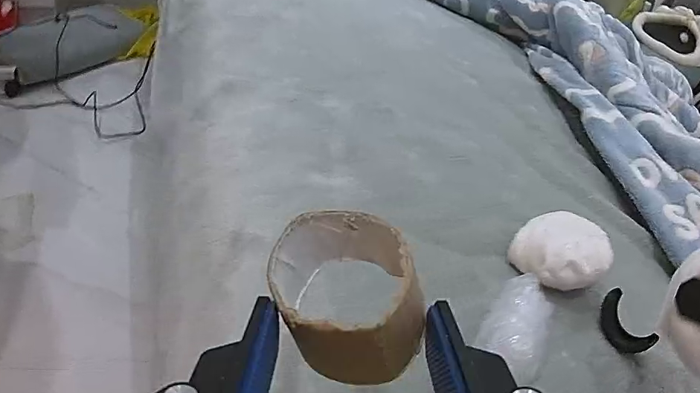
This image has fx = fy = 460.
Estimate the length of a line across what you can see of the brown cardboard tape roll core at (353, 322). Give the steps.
Real size ≈ 5.2 cm
Opposite edges: (323, 211), (371, 384)
Size in the image = √((371 - 323)² + (384 - 211)²) = 180 px
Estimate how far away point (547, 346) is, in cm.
24.1
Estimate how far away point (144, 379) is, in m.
0.562
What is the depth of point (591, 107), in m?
0.535
